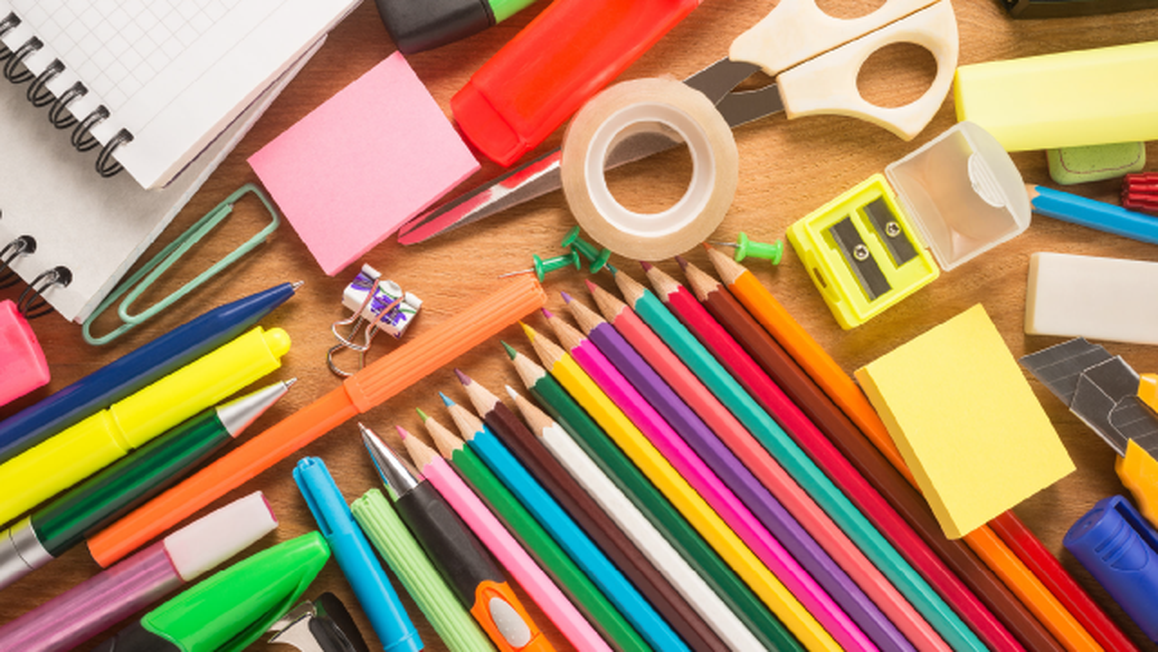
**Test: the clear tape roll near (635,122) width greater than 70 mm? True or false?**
False

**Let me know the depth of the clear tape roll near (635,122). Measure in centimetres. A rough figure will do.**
Approximately 27 cm.

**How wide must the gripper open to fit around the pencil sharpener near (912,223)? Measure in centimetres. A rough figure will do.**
About 3 cm.

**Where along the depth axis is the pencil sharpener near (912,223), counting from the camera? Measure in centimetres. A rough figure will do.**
It's about 28 cm away.

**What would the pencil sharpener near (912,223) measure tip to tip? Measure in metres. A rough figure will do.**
About 0.06 m.

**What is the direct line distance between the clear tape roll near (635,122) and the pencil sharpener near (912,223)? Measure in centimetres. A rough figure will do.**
Around 8 cm, point to point.

